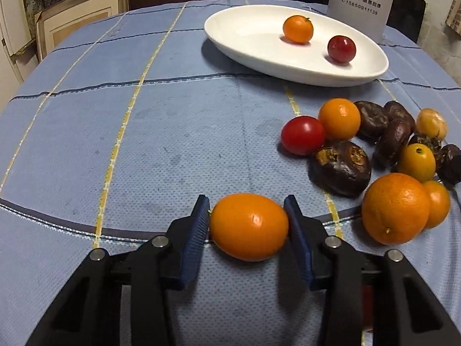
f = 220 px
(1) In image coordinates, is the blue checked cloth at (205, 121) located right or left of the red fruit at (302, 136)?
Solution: left
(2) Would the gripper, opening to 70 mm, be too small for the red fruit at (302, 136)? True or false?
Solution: false
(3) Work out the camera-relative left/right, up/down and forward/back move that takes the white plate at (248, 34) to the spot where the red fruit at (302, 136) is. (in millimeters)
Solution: right by 36 mm, down by 161 mm, back by 148 mm
